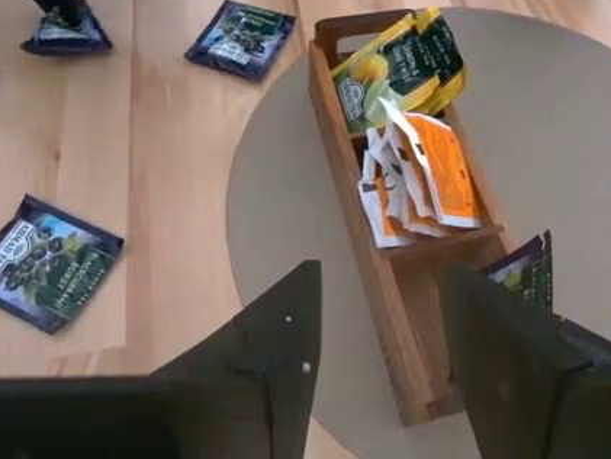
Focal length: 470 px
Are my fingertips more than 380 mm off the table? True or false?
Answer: false
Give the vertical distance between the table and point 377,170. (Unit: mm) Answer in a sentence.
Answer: Relative to the table, the height of point 377,170 is 54 mm.
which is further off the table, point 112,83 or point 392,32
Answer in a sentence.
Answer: Of point 112,83 and point 392,32, point 392,32 is higher.
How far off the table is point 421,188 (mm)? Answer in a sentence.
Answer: Measured up from the table, point 421,188 is at 89 mm.
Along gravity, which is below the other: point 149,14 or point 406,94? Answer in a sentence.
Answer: Of point 149,14 and point 406,94, point 149,14 is lower.
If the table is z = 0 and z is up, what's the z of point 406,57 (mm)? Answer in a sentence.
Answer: Point 406,57 is 61 mm above the table.
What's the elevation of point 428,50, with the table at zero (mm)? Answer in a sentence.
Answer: Measured up from the table, point 428,50 is at 66 mm.
